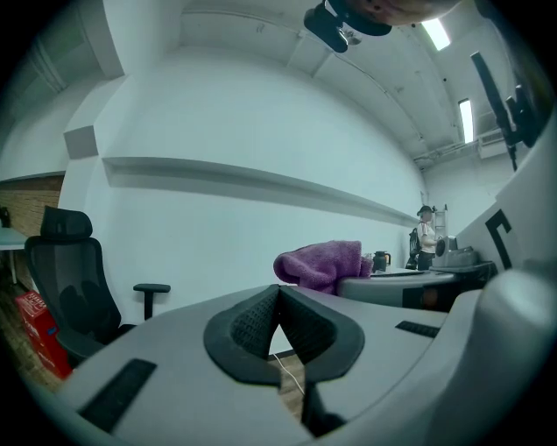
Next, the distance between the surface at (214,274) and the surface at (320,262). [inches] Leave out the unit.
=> 34.4
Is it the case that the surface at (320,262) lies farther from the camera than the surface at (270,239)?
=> no
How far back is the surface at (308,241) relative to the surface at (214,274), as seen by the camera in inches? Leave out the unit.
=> 11.0
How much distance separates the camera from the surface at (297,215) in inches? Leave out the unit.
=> 41.7
